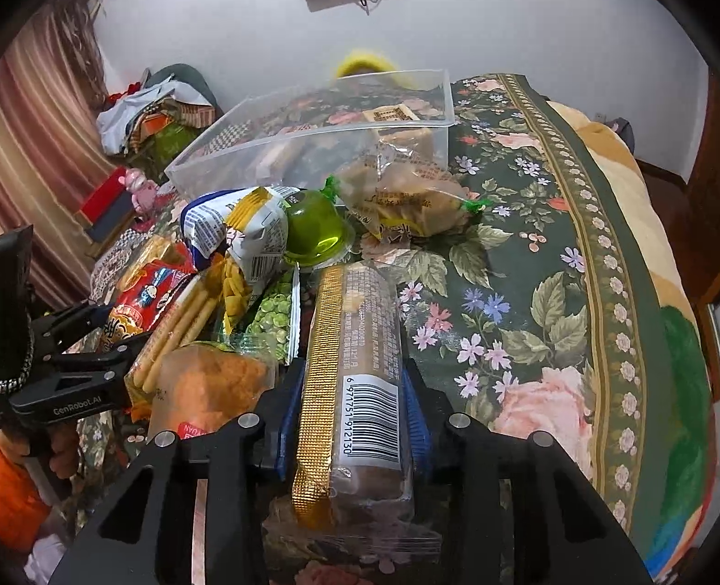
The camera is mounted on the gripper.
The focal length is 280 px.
Input: Which is the far one, the surface at <230, 262> or the surface at <352, 108>?
Output: surface at <352, 108>
Input: Depth-wise, the surface at <391, 226> or the surface at <208, 173>: which comes first?
Output: surface at <391, 226>
Input: In this image, which is closer: the surface at <527, 318> or the surface at <573, 151>?
Output: surface at <527, 318>
